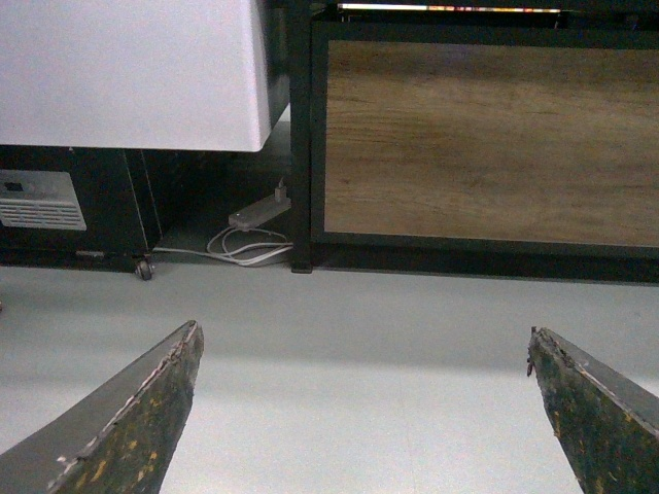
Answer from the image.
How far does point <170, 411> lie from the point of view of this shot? About 8.3 cm from the camera.
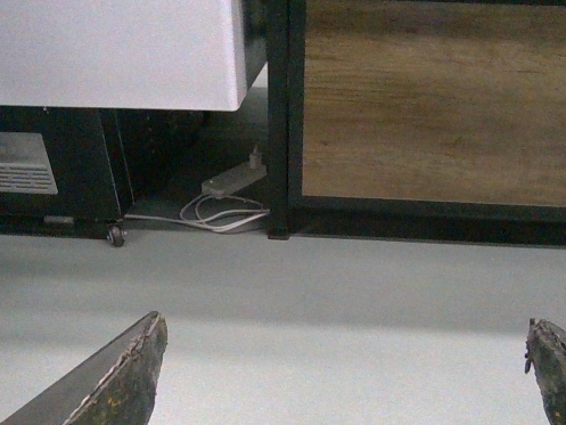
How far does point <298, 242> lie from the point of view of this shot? About 111.5 cm from the camera.
